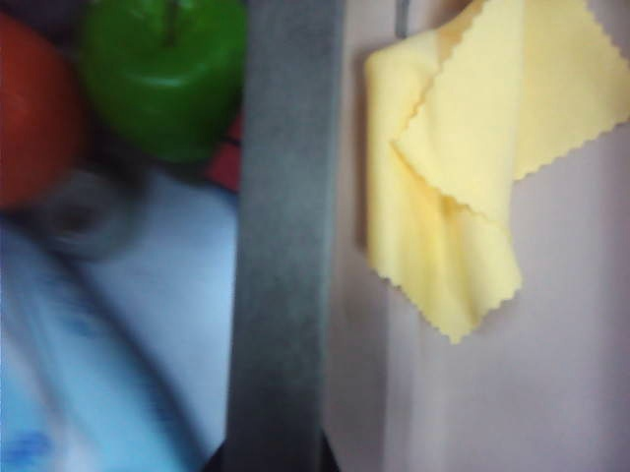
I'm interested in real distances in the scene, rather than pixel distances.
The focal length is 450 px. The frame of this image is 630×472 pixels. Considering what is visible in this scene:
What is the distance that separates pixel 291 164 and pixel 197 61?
131 mm

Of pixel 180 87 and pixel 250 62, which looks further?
pixel 180 87

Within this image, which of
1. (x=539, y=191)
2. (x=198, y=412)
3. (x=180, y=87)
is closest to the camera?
(x=539, y=191)

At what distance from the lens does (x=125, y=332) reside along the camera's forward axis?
0.22m

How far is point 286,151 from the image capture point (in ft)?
0.21

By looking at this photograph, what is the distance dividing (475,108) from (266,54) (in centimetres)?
8.6

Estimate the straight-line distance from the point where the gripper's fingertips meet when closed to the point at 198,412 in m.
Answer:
0.14

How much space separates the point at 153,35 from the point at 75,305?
124 mm

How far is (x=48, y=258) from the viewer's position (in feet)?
0.70

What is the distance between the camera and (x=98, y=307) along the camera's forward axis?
221 millimetres

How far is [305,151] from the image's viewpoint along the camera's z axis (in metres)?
0.07

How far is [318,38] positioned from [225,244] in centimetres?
17.1

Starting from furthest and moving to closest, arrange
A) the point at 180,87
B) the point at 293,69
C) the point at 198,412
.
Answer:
the point at 198,412 → the point at 180,87 → the point at 293,69

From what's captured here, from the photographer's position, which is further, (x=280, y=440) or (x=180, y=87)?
(x=180, y=87)

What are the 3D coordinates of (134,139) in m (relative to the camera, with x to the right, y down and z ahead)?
(-0.076, -0.039, 0.180)

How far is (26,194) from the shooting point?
0.18 meters

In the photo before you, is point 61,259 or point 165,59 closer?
point 165,59

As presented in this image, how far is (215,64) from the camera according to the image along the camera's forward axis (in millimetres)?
177

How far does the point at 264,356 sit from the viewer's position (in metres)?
0.07

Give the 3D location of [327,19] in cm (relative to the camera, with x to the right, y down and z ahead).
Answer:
(0.1, -3.2, 6.6)

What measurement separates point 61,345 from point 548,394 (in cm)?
18.0

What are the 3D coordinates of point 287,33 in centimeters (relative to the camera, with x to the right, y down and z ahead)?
(-0.5, -3.0, 6.6)

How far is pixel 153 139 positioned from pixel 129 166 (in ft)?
0.21

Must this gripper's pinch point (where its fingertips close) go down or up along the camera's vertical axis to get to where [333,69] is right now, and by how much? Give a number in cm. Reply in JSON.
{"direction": "up", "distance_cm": 6.2}

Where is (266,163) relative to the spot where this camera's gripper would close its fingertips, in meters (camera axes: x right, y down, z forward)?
(0.001, -0.049, -0.029)

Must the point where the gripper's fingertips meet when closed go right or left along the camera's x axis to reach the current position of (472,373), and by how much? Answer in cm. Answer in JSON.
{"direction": "right", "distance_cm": 5.2}

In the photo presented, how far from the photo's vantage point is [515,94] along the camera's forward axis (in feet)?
0.43
